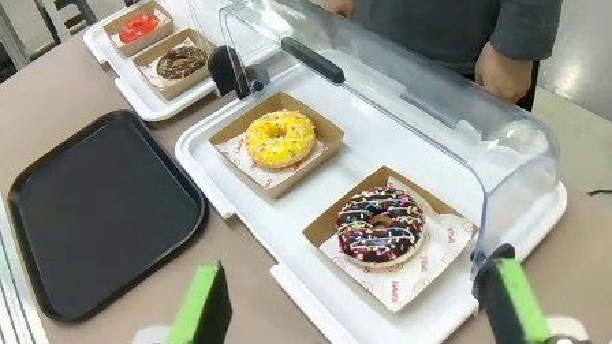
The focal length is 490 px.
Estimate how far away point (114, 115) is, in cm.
77.8
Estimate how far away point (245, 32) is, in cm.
66.8
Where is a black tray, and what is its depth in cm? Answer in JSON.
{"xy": [107, 209], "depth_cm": 63.3}
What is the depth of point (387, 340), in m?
0.435
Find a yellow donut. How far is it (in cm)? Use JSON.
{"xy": [279, 137], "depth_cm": 63.9}
